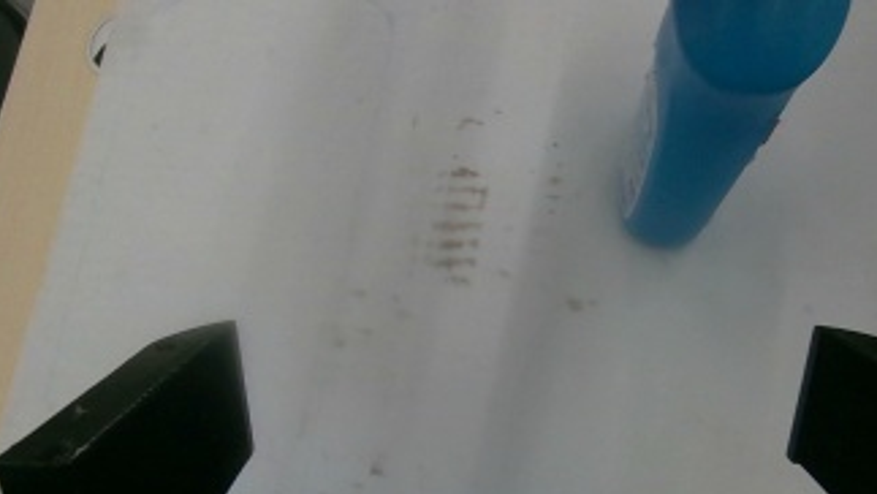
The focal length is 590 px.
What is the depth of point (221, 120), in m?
0.384
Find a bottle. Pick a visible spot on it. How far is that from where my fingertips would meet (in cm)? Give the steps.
Where the fingertips would meet: pixel (509, 365), depth ≈ 11.4 cm
Bottle: pixel (710, 112), depth ≈ 19.7 cm
Ahead = object depth - fingertip depth = 19.7 - 11.4 = 8.3 cm
Right of the fingertips ≈ 7.5 cm
Down from the fingertips ≈ -7.9 cm
Total distance = √(ahead² + right² + down²) = √(8.3² + 7.5² + (-7.9)²) = 13.7 cm
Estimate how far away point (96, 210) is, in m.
0.385
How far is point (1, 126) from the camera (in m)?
0.427
